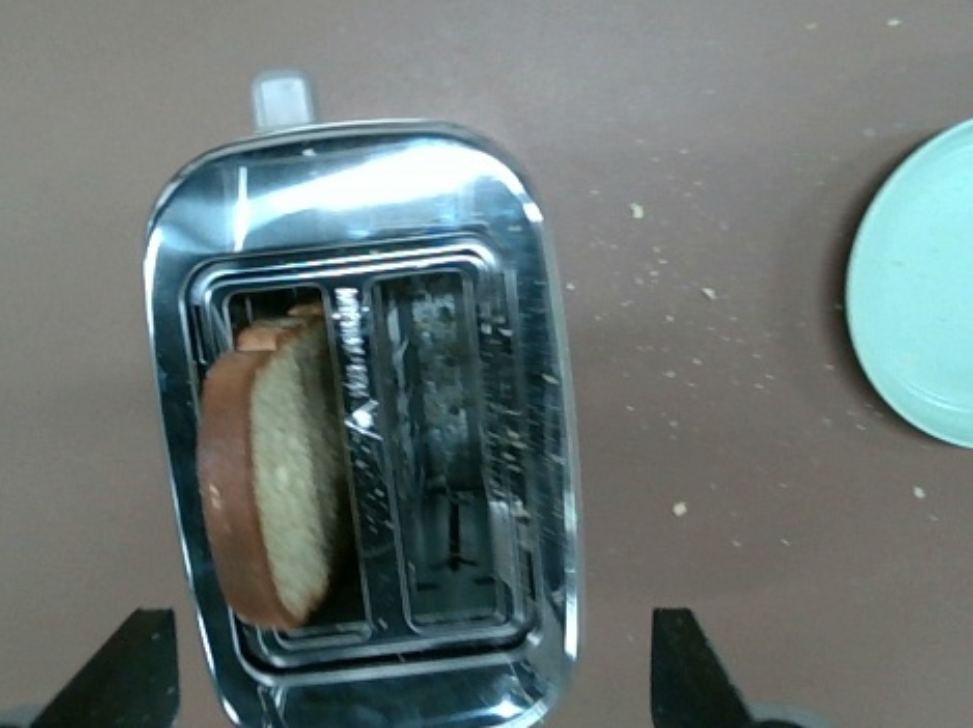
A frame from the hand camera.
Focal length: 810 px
Query: i need the depth for the bread slice
In millimeters, please. Leave out the unit.
Result: 275
Query: Before I go further, how long is the bread slice? In millimeters, please. Leave out the unit.
Result: 109
